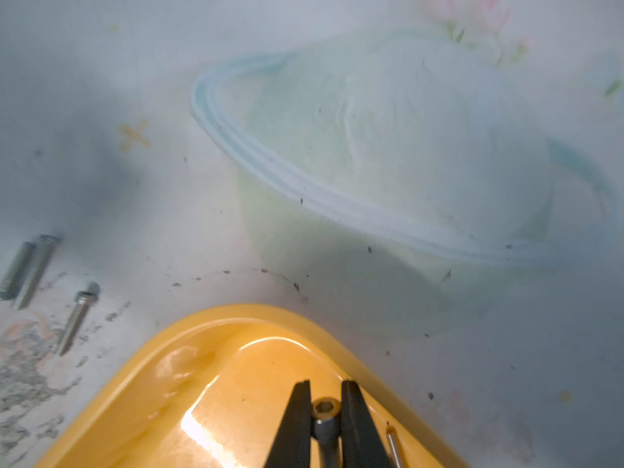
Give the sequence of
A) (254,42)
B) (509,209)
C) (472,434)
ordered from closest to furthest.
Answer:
(472,434) → (509,209) → (254,42)

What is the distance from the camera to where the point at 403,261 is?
0.512ft

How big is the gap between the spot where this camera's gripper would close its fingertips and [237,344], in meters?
0.067

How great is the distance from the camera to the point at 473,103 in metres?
0.175

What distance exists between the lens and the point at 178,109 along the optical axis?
0.601 ft

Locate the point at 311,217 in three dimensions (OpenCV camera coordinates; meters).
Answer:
(0.000, -0.009, 0.164)

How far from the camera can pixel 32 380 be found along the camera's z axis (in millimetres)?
152

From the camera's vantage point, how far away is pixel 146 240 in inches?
6.52

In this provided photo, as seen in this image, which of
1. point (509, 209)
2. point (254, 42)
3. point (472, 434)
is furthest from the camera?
point (254, 42)

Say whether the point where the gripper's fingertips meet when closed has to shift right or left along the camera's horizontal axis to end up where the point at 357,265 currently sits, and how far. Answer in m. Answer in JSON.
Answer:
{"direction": "right", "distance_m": 0.024}

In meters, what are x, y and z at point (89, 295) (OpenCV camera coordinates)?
(-0.131, 0.034, 0.157)

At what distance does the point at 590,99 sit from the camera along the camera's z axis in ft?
0.567

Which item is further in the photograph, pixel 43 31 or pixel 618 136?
pixel 43 31

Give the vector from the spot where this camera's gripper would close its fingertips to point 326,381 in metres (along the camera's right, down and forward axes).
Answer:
(0.005, 0.020, 0.044)

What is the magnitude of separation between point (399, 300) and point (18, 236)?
23.8 centimetres

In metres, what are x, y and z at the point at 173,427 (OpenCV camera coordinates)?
(-0.073, 0.096, 0.139)

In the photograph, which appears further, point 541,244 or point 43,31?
point 43,31

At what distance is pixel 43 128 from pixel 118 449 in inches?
7.64

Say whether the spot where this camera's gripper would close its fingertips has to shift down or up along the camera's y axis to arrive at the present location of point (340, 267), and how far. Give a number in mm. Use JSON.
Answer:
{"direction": "up", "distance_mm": 34}

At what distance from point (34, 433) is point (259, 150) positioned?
0.645 ft

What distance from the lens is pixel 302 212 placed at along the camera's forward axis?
0.165m

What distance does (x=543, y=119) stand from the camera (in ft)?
0.561

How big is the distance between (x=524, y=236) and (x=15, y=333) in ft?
1.011

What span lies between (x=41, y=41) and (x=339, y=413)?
0.967 feet

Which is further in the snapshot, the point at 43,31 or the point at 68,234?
the point at 43,31

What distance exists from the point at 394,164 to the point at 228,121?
0.370 ft

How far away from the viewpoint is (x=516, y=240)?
0.156 metres
